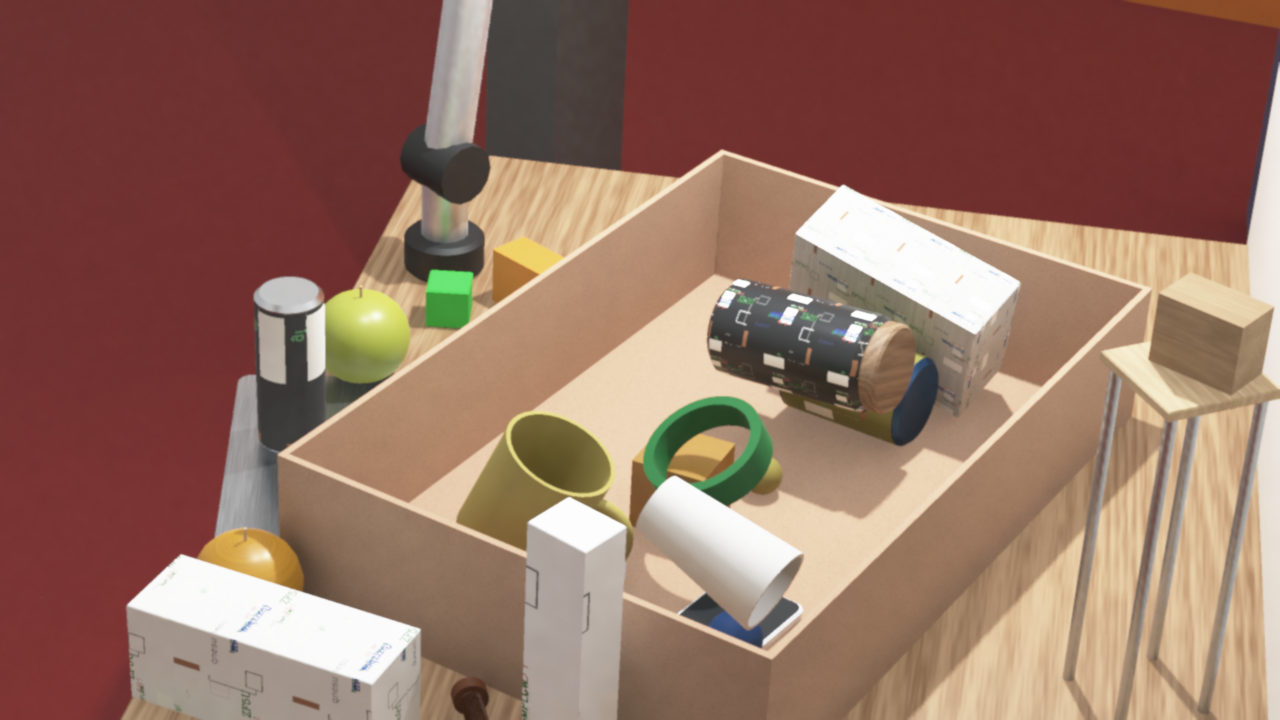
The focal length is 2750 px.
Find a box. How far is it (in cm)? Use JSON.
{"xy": [266, 651], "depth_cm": 179.6}
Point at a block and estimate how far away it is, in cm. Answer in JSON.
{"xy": [1210, 333], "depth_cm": 175.6}
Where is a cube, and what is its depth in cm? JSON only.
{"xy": [449, 299], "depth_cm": 230.1}
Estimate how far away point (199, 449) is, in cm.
359.7
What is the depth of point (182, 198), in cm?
419.6
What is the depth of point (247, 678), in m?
1.816
